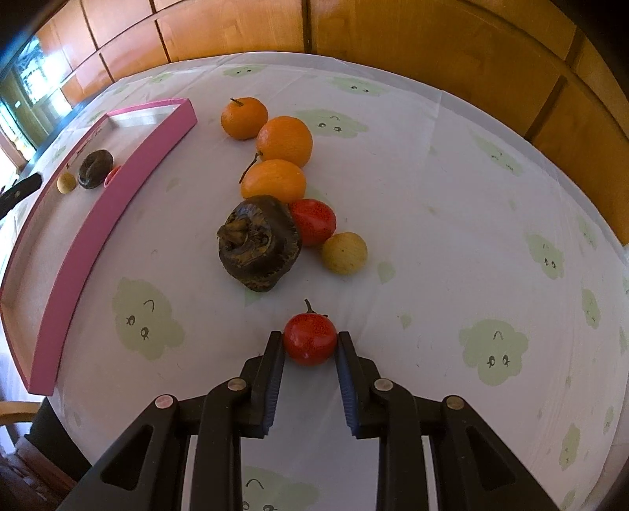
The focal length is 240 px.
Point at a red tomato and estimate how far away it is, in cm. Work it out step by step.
Pixel: (309, 344)
Edges: (288, 320), (331, 356)
Size in pixels = √((331 − 288)² + (356 − 320)²) = 56 px
True size ≈ 2.7 cm
Depth = focal length × true size ÷ size in pixels = 240 × 2.7 ÷ 56 = 11.6 cm
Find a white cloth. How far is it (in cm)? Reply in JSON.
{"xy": [452, 220], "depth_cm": 15.4}
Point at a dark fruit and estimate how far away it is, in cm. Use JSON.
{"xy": [258, 244], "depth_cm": 11.3}
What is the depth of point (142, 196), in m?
0.162
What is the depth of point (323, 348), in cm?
10.8
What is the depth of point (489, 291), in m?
0.135
